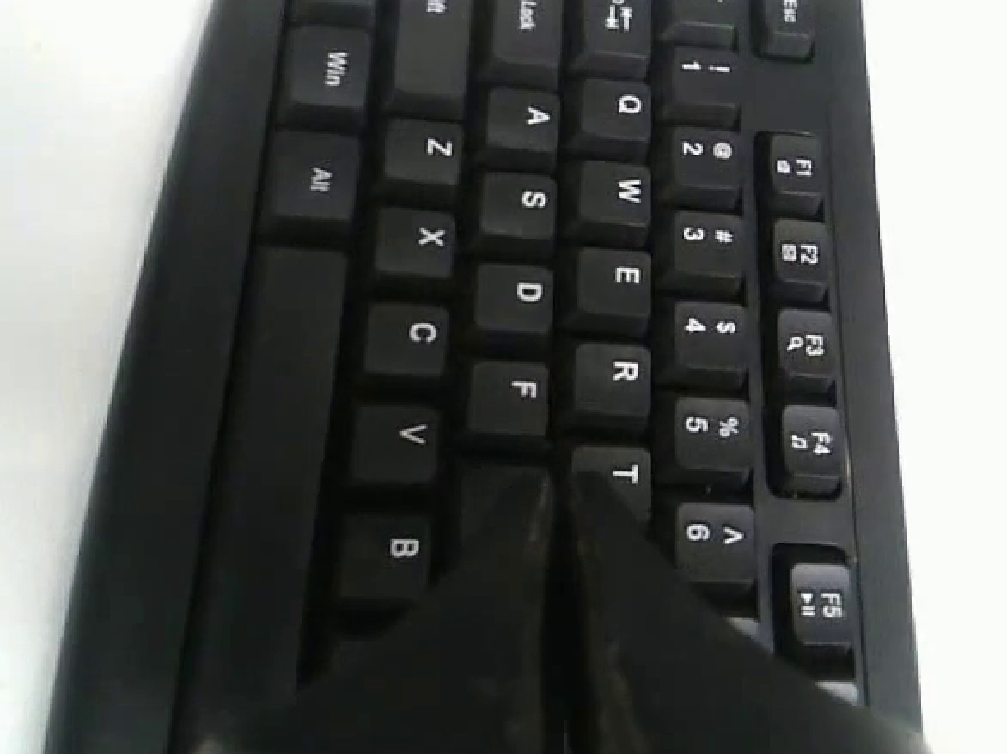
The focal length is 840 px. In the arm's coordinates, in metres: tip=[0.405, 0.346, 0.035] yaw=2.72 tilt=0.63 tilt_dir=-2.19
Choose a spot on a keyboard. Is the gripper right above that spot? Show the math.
Keyboard: at (502, 222)
Where the gripper would land: (531, 575)
Gap right in the picture ≈ -0.007 m
Gap up in the picture ≈ 0.065 m
Picture right, in the arm's axes = (cos(yaw), sin(yaw)) = (cos(2.72), sin(2.72)) = (-0.912, 0.409)
Picture up, in the arm's axes = (-sin(yaw), cos(yaw)) = (-0.409, -0.912)
Move = gap right × picture right + gap up × picture up = -0.007 × (-0.912, 0.409) + 0.065 × (-0.409, -0.912) = (-0.020, -0.062) m
Target = tip + move = (0.405, 0.346) + (-0.020, -0.062) = (0.385, 0.284) m
Distance to move = √((-0.020)² + (-0.062)²) = 0.065 m
Lined up (within 0.02 m)? 0.065 ≥ 0.02, so no
